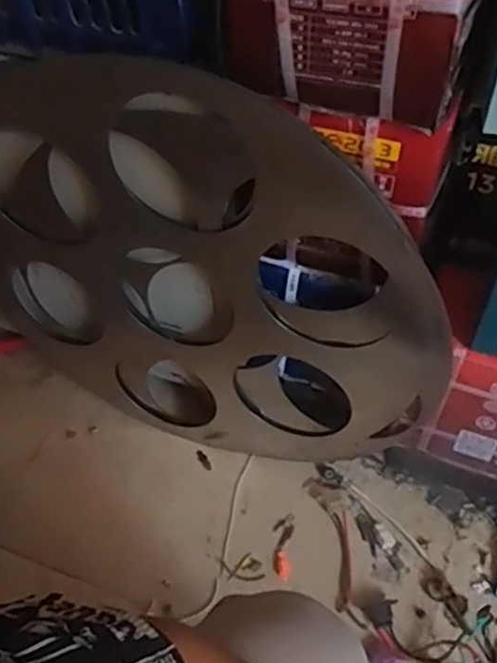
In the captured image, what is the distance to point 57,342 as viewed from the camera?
1014 millimetres

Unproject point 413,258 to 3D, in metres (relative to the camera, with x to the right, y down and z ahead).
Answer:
(0.157, -0.070, 0.652)

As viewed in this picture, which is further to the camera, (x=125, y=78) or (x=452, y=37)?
(x=125, y=78)

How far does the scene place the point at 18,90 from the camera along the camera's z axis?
25.36 inches

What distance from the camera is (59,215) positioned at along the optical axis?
792mm

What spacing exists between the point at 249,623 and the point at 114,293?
60.0cm

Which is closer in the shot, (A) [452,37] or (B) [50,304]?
(A) [452,37]

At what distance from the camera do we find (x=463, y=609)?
85.4 centimetres

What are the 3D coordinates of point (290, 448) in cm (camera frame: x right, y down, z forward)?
(5.9, 16.6, 96.8)

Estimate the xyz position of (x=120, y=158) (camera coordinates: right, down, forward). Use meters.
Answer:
(-0.128, -0.173, 0.680)

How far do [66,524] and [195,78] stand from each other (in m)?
0.63

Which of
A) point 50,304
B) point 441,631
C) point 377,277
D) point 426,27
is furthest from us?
point 50,304

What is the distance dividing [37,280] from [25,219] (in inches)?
3.94

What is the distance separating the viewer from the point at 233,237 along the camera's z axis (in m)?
0.69

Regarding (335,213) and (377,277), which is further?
(377,277)

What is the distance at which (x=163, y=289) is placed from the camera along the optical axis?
814mm

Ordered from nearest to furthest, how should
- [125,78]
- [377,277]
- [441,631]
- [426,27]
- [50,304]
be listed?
[426,27] < [125,78] < [377,277] < [441,631] < [50,304]

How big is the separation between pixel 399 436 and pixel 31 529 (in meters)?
0.51

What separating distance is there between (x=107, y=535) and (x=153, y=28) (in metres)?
0.65

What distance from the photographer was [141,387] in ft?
3.22

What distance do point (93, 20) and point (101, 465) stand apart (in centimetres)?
61.8

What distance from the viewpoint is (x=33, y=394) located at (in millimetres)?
1064

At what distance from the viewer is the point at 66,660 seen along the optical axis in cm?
27.8
